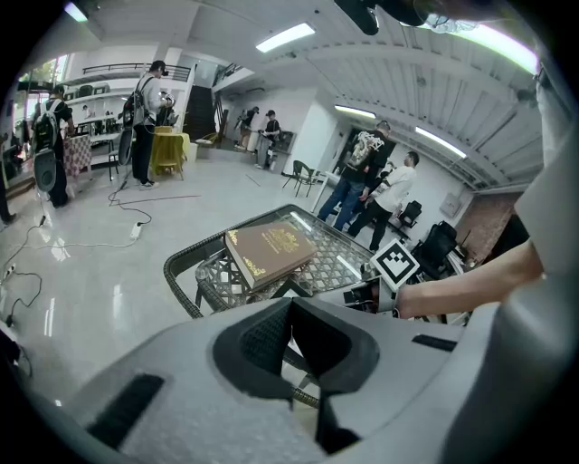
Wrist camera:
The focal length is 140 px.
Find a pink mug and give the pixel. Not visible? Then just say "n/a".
n/a

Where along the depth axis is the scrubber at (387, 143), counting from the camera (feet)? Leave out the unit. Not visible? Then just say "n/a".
n/a

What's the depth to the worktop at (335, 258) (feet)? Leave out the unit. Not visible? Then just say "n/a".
1.6

